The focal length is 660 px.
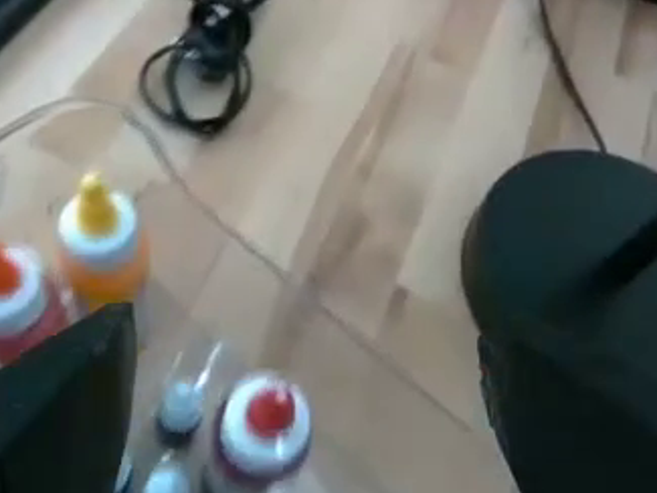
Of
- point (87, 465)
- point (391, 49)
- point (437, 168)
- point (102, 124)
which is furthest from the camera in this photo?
point (391, 49)

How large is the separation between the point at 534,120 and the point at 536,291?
0.476 feet

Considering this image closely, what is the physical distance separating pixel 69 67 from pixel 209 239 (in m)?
0.146

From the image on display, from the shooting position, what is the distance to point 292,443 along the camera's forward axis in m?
0.205

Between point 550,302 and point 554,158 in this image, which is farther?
point 554,158

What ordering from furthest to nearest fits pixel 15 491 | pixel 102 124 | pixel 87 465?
pixel 102 124, pixel 87 465, pixel 15 491

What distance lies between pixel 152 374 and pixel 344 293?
106mm

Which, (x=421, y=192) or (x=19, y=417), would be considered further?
(x=421, y=192)

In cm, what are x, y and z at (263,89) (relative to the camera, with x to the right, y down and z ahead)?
(-4.1, -9.8, 40.3)

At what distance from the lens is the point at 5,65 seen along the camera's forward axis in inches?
14.66

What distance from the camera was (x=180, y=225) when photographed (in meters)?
0.345

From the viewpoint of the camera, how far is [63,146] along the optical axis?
1.161ft

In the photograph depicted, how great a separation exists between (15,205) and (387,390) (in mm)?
214

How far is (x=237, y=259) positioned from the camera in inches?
13.49

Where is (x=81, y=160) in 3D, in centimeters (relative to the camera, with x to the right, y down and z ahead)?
(-13.8, -4.8, 35.2)

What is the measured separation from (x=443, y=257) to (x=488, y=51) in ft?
0.567

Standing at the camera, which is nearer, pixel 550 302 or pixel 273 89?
pixel 550 302

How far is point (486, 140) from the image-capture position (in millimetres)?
418

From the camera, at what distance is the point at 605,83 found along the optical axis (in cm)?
46.4

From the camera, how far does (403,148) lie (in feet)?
1.316

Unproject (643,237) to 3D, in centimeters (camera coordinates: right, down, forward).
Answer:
(14.8, -0.5, 32.8)

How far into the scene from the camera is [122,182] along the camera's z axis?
1.151 feet

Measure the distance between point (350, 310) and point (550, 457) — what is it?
0.252 metres
